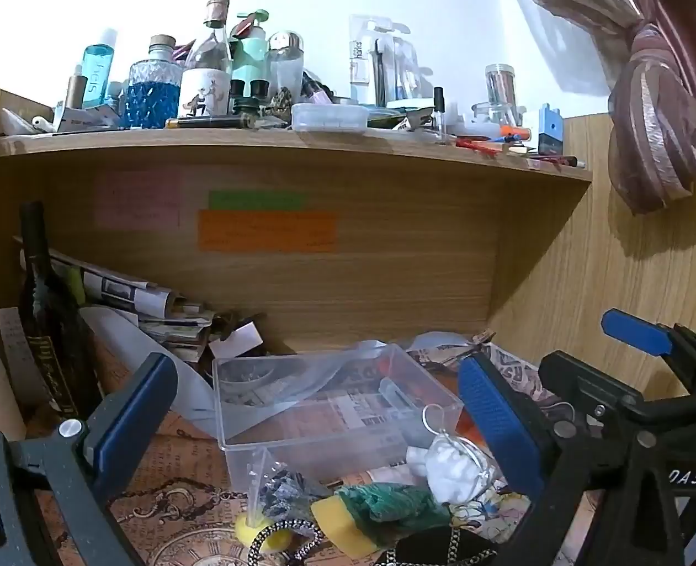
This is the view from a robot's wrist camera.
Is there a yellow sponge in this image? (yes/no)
Yes.
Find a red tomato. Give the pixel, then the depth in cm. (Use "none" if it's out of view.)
none
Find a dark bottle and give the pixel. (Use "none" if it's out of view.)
(48, 312)
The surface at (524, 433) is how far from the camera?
I'd estimate 7.1 cm.
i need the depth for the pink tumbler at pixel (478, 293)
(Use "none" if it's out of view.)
none
